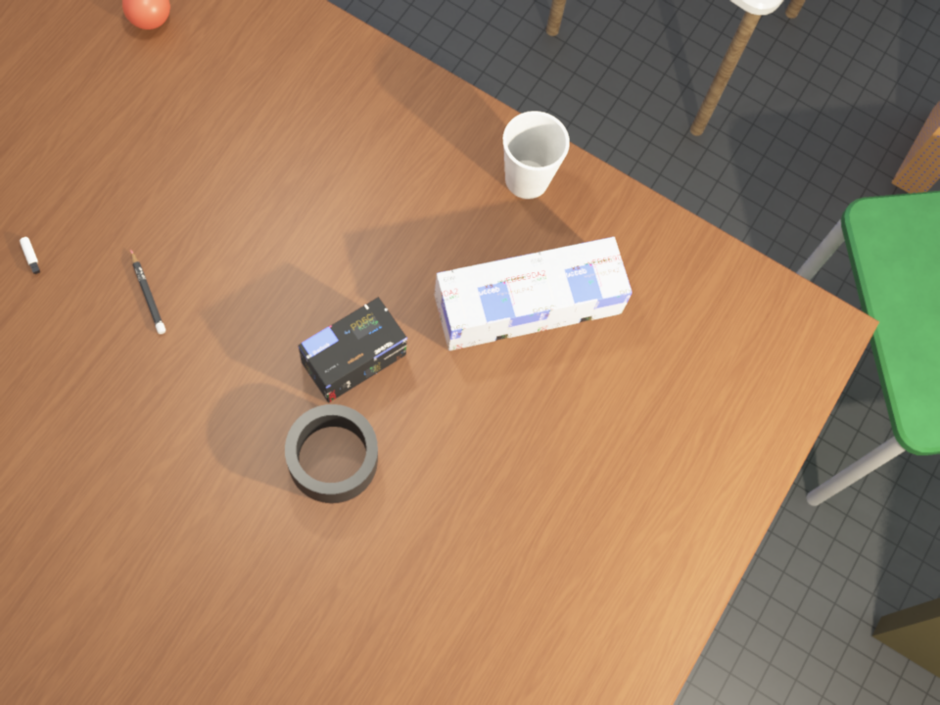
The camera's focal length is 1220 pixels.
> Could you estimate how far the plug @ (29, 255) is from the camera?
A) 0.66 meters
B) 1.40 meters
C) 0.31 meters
B) 1.40 meters
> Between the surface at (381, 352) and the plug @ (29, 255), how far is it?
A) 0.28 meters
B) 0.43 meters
B) 0.43 meters
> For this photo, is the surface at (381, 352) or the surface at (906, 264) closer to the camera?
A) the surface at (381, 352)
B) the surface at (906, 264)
A) the surface at (381, 352)
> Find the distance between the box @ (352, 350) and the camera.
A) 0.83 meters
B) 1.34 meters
B) 1.34 meters
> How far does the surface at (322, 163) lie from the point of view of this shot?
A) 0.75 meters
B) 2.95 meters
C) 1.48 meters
C) 1.48 meters
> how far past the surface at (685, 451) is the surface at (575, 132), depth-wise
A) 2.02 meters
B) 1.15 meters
B) 1.15 meters
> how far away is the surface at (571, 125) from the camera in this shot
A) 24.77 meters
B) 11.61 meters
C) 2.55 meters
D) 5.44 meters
C) 2.55 meters
